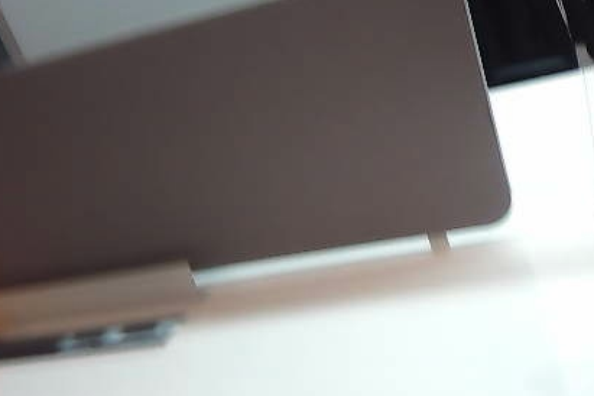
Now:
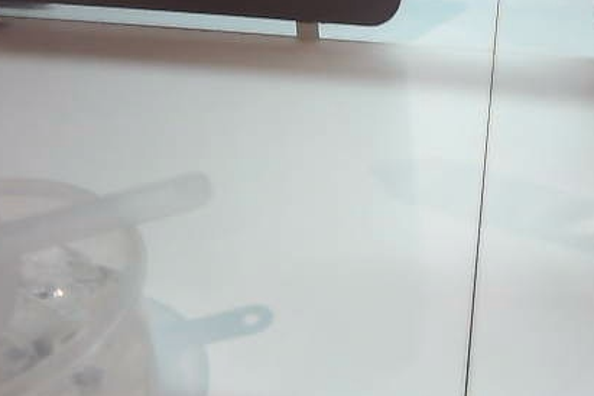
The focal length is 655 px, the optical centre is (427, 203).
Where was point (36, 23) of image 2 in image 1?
[230, 287]
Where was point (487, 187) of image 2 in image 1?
out of view
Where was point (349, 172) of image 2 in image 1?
[510, 389]
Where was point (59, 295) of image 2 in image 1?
out of view
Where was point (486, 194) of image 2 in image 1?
out of view
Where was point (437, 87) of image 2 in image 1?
[562, 275]
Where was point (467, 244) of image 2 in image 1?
out of view
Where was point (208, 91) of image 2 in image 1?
[377, 325]
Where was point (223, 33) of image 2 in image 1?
[372, 258]
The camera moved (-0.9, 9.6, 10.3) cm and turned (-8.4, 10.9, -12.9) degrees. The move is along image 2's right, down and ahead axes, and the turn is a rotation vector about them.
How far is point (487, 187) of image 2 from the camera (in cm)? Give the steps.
In image 1: out of view, so can't triangulate
Depth by eye ≈ 45.7 cm
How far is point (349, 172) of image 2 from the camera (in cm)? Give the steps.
In image 1: (510, 389)
Lens distortion: small
With the camera's turn undone = (510, 389) rotated by (8.4, -10.9, 12.9) degrees = (353, 289)
Shift in y = 289 - 172 = 117 px
Pixels from centre = 289 - 203 = 86 px
Depth = (focal length · move down - pixels from centre · move ahead) / shift = (655 · 9.6 - 86 · 10.3) / 117 = (6288 - 885.8) / 117 = 5402.2 / 117 = 46.2 cm
